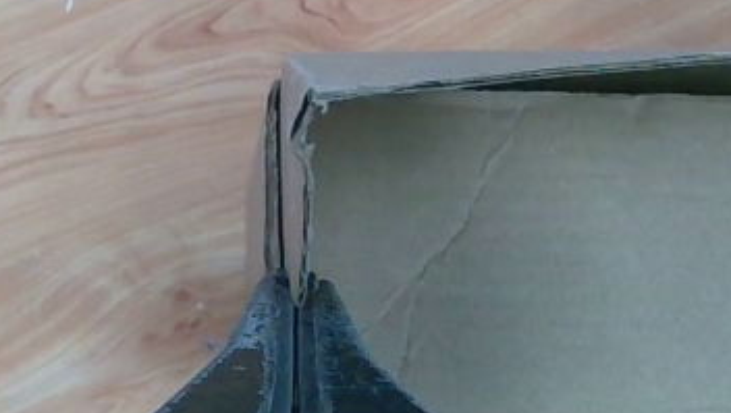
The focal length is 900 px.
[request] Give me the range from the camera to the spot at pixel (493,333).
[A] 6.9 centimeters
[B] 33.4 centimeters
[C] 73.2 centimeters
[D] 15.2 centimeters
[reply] [D]
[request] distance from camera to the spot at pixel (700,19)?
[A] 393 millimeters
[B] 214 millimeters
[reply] [A]
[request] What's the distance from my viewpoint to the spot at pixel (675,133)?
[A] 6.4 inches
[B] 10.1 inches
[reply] [A]
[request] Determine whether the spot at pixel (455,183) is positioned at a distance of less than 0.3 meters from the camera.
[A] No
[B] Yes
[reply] [B]
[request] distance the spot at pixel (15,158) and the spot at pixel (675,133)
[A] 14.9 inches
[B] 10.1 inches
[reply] [B]
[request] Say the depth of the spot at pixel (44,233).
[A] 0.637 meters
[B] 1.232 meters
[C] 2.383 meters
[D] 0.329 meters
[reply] [D]
